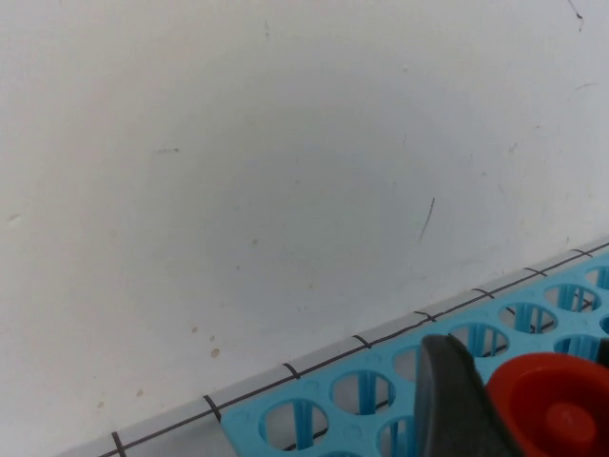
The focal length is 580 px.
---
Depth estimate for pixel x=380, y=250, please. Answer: approx. 387 mm
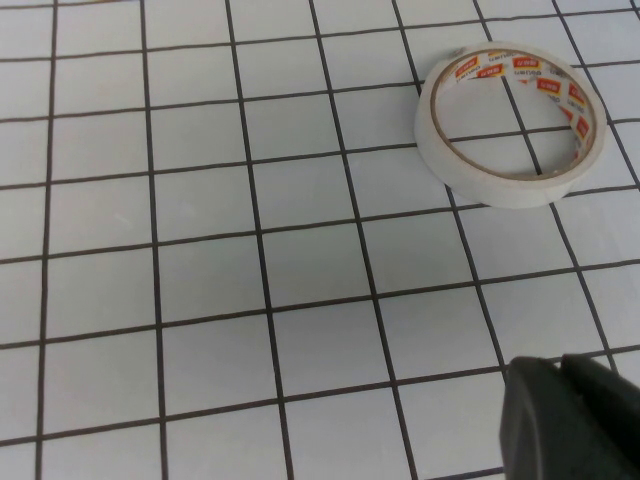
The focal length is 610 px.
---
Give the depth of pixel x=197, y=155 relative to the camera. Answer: approx. 330 mm
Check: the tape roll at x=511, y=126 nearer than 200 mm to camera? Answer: nope
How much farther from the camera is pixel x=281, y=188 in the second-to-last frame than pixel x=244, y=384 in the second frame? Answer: 55 mm
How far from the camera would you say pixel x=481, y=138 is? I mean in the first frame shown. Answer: approx. 402 mm
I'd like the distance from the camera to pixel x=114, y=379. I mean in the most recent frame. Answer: approx. 269 mm
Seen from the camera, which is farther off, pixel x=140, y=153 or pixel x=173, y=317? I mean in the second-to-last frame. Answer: pixel x=173, y=317
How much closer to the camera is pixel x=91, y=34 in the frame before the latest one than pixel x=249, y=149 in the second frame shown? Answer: 80 mm
